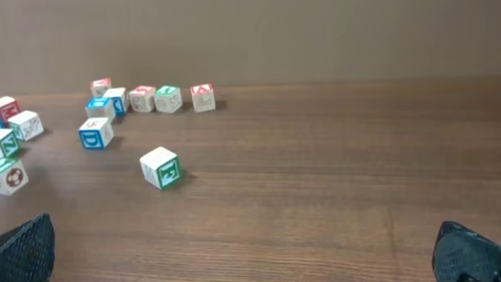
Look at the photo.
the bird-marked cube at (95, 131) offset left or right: 19.3cm to the left
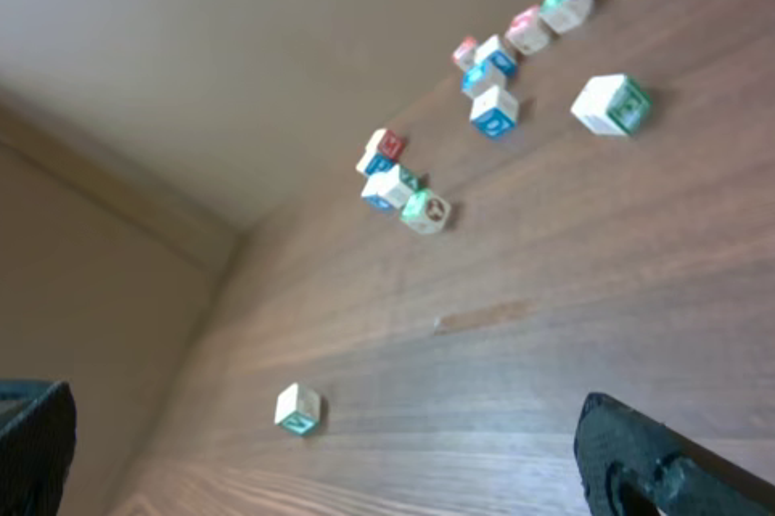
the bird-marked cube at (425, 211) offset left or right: 8.9cm to the right
